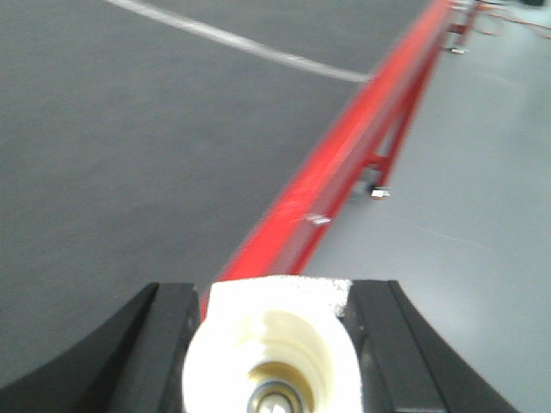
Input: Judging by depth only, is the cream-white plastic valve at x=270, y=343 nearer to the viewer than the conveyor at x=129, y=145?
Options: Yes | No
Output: Yes
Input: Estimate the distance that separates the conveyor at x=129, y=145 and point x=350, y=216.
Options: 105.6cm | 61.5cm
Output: 105.6cm
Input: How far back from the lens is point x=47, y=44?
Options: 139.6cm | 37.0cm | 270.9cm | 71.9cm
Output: 71.9cm
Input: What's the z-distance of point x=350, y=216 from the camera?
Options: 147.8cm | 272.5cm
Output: 147.8cm
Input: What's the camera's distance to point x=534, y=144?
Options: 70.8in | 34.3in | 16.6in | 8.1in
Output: 70.8in
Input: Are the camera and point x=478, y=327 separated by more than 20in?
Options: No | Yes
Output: Yes
